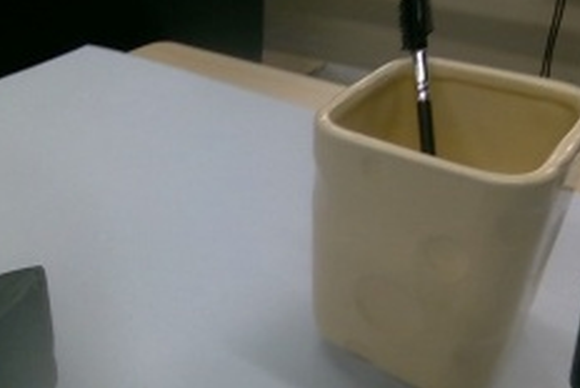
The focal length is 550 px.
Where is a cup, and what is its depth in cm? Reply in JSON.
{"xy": [443, 256], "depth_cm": 17.6}
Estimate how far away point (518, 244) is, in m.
0.167
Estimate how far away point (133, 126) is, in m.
0.438
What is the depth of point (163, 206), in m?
0.346
